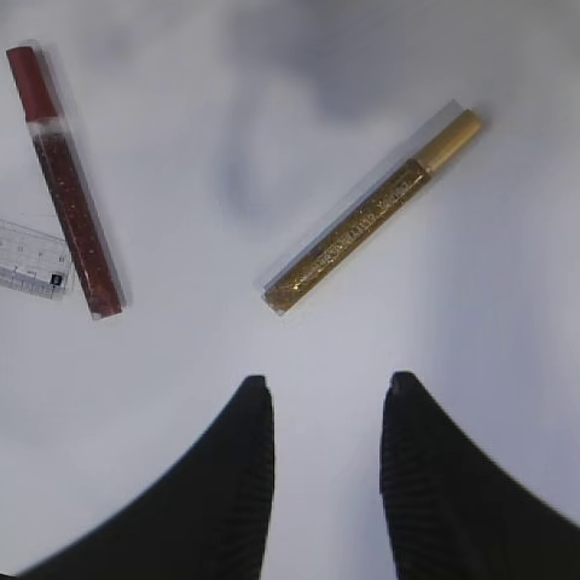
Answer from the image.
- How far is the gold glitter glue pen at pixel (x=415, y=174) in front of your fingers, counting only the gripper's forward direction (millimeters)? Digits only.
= 163
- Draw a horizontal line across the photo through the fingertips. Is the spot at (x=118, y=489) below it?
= yes
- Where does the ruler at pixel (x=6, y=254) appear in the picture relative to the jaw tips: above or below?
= above
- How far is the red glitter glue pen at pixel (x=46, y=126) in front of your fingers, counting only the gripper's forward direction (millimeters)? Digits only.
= 188
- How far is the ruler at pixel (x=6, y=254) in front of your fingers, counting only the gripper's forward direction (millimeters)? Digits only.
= 180
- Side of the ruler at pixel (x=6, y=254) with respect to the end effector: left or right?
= left
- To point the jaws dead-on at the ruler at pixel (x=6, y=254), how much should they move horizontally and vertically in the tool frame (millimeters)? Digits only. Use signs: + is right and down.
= -156, 45
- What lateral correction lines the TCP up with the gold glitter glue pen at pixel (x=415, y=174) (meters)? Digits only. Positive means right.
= 0.045
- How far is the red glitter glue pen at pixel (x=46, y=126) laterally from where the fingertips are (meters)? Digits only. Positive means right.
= -0.127
